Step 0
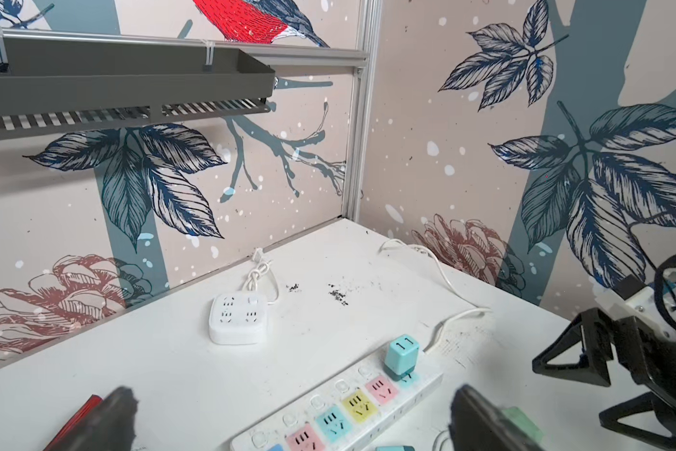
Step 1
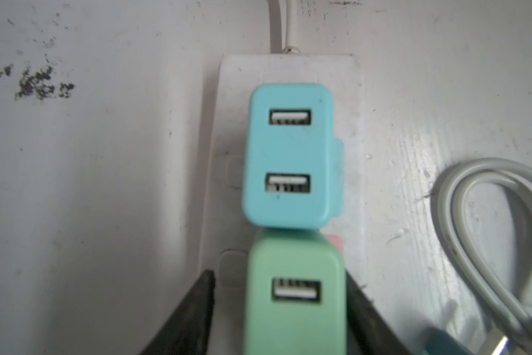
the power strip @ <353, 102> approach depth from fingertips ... 5 centimeters
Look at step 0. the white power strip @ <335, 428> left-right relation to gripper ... Right
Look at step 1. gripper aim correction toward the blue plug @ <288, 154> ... Right 1 centimeter, up 6 centimeters
